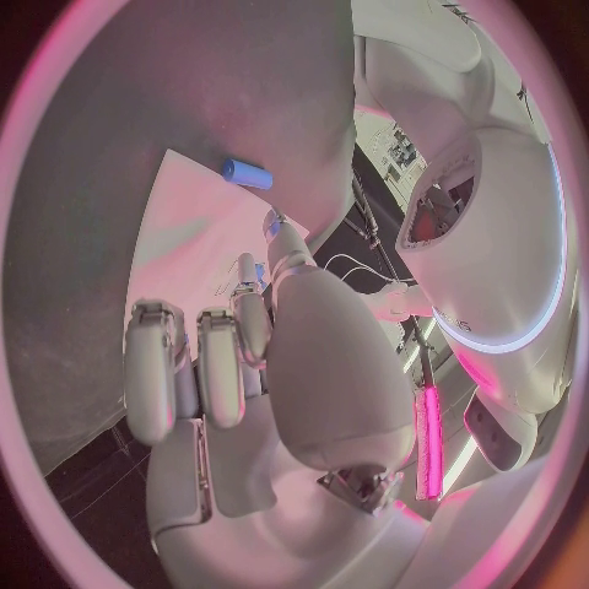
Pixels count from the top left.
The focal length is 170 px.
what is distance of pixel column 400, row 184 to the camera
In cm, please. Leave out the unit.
238.0
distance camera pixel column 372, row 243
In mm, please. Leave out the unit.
727
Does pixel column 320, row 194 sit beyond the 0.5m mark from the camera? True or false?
False.
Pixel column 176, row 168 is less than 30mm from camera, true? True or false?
False.
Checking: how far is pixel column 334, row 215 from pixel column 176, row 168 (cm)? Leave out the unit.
52.7
